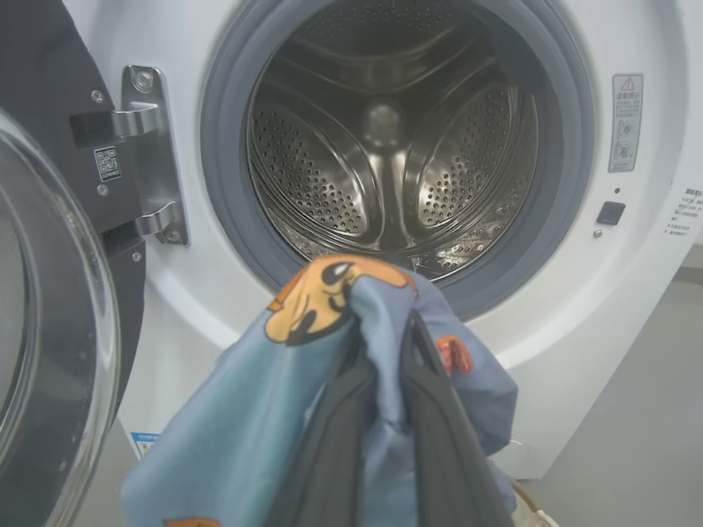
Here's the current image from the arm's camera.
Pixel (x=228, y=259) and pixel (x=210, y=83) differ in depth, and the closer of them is pixel (x=210, y=83).
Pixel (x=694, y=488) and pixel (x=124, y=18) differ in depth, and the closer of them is pixel (x=124, y=18).
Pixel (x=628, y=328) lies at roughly 0.367 meters from the camera.
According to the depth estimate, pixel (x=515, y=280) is 0.355 meters from the camera.
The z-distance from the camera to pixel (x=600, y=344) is 0.378 meters.
